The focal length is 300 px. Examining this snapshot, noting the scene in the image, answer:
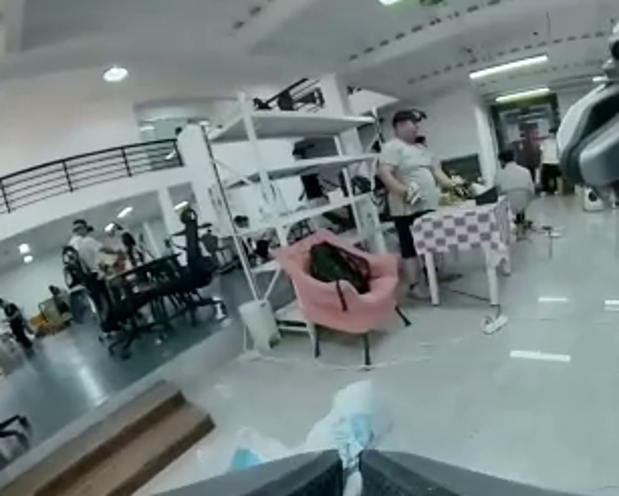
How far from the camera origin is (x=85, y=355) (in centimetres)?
511.9

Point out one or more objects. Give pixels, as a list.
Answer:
- packet [351, 444]

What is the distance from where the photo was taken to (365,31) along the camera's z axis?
5.633 metres

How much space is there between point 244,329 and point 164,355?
48.98 inches

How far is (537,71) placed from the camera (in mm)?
8934

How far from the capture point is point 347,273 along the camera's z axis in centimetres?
376.9

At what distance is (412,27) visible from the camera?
18.813 ft

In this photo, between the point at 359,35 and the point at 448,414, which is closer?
the point at 448,414

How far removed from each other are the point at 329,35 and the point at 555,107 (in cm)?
939.2

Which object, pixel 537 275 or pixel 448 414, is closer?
pixel 448 414

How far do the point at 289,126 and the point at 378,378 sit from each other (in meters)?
3.909

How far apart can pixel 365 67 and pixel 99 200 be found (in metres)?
11.128

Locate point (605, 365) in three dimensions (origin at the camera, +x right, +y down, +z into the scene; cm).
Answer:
(261.2, 94.6, 182.1)

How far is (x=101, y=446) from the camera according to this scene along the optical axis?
250.0 centimetres

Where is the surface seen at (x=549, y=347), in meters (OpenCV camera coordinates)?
(2.378, 0.922, 2.364)

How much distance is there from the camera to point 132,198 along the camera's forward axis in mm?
13180

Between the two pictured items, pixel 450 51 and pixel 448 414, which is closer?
pixel 448 414

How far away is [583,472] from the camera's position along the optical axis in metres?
1.091
